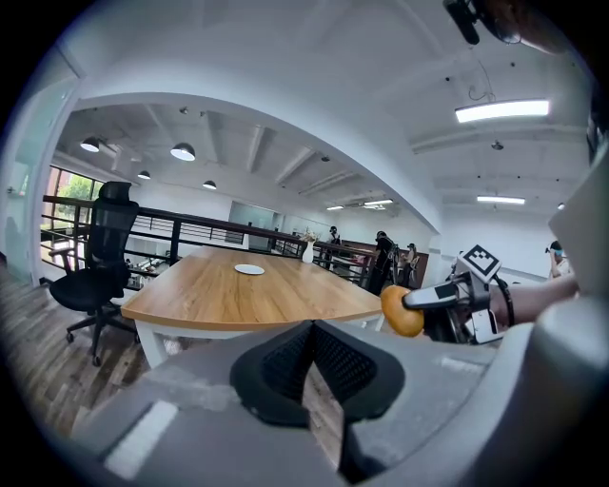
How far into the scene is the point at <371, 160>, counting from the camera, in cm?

187.3 centimeters

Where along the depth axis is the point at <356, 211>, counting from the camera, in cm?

615.8 centimeters

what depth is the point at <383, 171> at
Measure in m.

2.008 meters

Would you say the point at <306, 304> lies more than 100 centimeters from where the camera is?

No

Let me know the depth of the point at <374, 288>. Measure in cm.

251.2 centimeters

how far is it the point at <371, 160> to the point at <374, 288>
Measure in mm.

2225 millimeters

